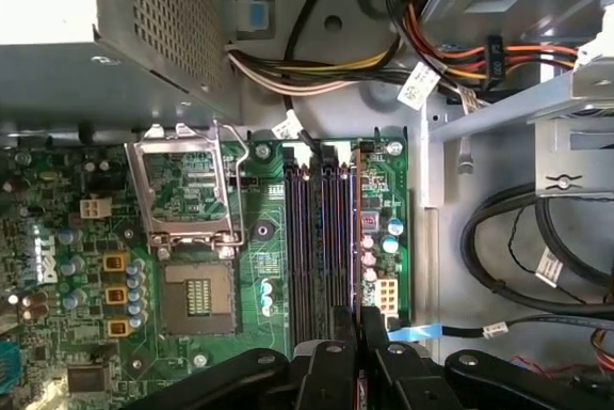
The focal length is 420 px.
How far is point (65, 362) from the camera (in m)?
0.238
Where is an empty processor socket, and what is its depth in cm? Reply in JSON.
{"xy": [199, 288], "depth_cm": 23.4}
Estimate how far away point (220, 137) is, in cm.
20.7
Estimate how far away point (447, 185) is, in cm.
24.6
